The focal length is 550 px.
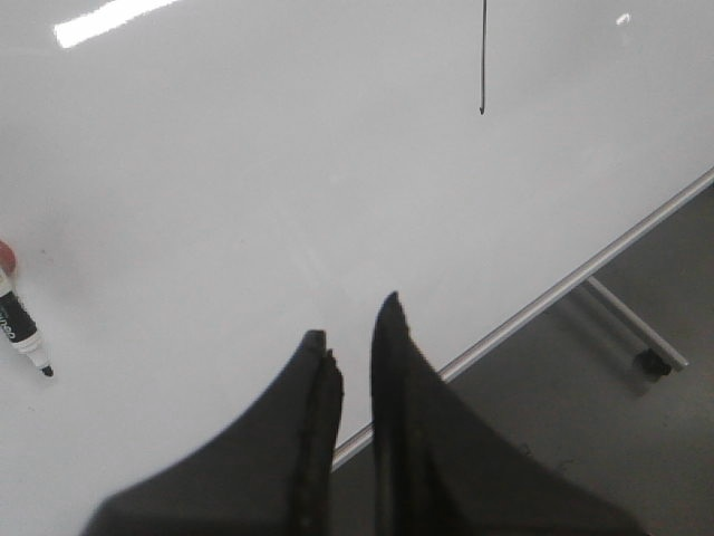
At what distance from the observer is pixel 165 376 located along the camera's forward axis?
0.38 metres

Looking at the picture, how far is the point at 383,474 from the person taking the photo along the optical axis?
0.304 feet

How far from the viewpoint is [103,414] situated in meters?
0.36

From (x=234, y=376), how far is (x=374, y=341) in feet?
1.02

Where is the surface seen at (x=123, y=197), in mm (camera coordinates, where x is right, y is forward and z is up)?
(-141, 330, 28)

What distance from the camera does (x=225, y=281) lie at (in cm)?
37.7

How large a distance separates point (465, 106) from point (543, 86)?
3.18 inches

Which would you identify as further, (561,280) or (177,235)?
(561,280)

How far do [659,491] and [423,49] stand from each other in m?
1.08

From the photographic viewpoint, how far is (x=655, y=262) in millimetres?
1365

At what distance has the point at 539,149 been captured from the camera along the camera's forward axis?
1.568 feet

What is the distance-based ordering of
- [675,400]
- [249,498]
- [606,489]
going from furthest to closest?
[675,400] → [606,489] → [249,498]

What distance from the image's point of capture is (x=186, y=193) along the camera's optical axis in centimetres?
34.7

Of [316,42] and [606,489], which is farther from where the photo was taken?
[606,489]

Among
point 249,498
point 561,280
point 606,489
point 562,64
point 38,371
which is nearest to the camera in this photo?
point 249,498

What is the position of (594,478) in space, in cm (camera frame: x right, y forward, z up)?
(47.0, 110.0, -46.9)

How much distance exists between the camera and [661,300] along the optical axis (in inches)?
51.46

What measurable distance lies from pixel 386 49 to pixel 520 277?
0.25 meters

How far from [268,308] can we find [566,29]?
0.33m

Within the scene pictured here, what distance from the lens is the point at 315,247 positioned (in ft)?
1.32

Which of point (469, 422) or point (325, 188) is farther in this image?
point (325, 188)

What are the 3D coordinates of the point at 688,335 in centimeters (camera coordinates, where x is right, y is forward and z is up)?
(75.3, 125.6, -21.0)

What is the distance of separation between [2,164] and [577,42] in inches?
16.89
